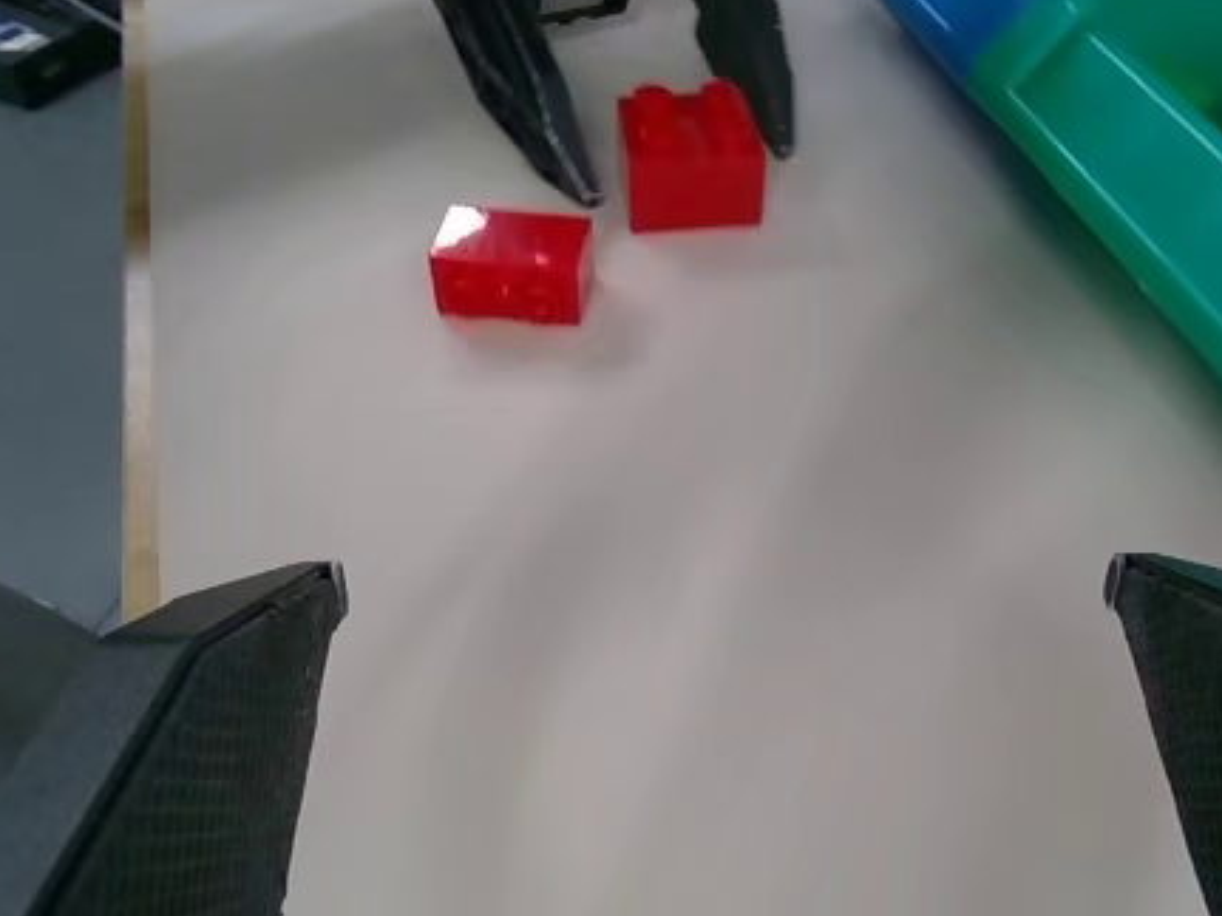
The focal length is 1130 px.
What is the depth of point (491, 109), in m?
0.280
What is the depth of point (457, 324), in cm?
24.5
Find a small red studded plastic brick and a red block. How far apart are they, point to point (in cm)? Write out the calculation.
Small red studded plastic brick: at (503, 265), depth ≈ 23.3 cm
Red block: at (698, 165), depth ≈ 25.6 cm
Offset across the image ≈ 4.9 cm
Depth offset = 25.6 - 23.3 = 2.3 cm
Distance = √(offset across the image² + depth offset²) = √(4.9² + 2.3²) = 5.4 cm
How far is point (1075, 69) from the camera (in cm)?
23.5
